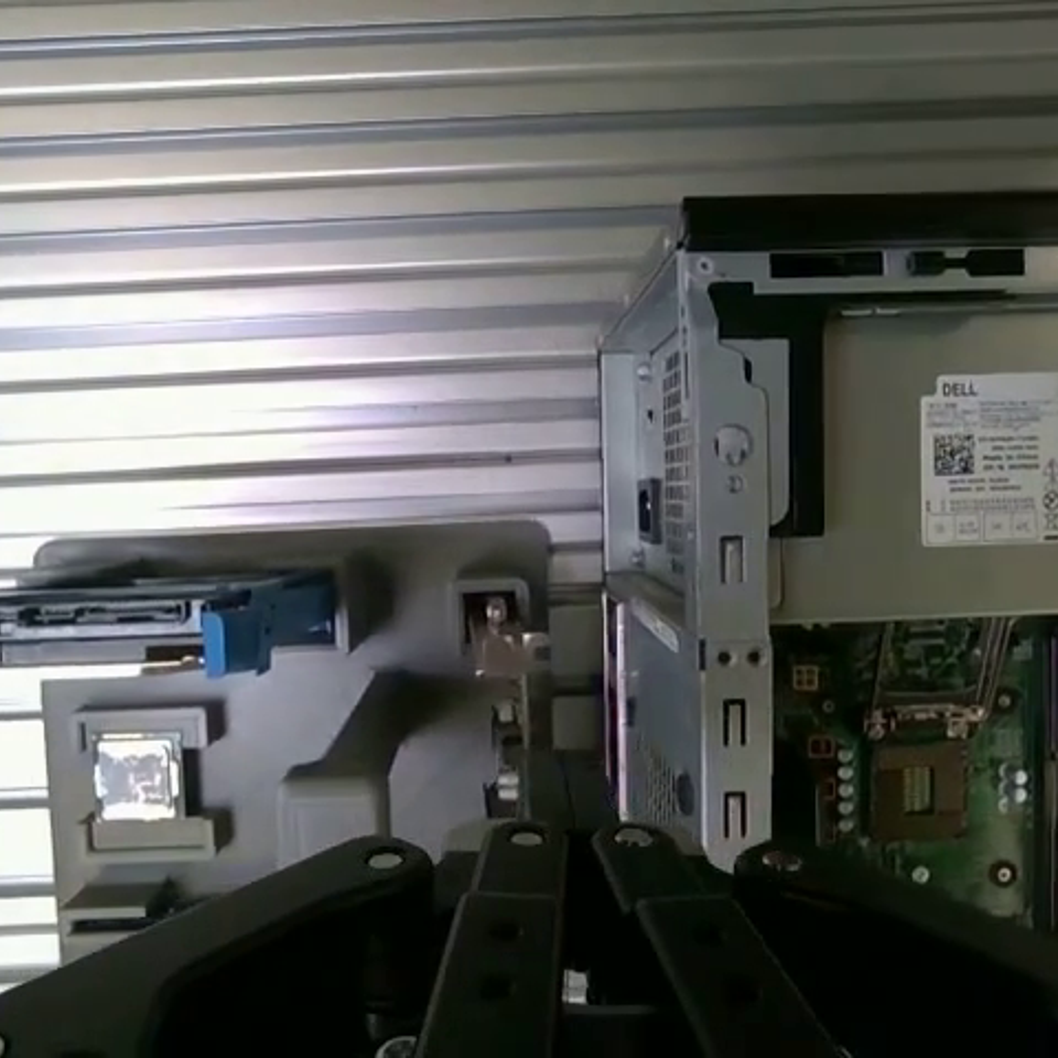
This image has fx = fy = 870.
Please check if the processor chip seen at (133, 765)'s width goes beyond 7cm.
no
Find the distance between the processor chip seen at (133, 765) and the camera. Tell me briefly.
Measured from the camera, the processor chip seen at (133, 765) is 35.7cm away.
